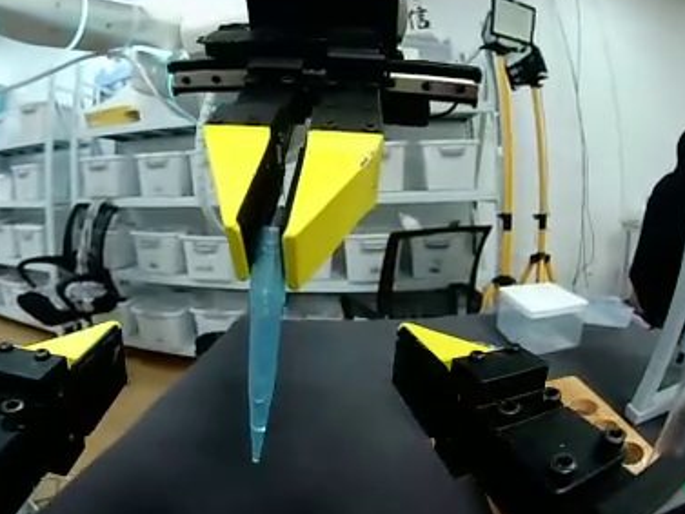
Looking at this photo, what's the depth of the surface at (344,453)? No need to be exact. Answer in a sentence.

Its depth is about 1 foot.

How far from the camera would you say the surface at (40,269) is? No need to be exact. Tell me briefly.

Around 6 feet.

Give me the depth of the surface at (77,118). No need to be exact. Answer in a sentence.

It's roughly 6 feet from the lens.

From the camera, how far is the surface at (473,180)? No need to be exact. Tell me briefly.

Roughly 6 feet.

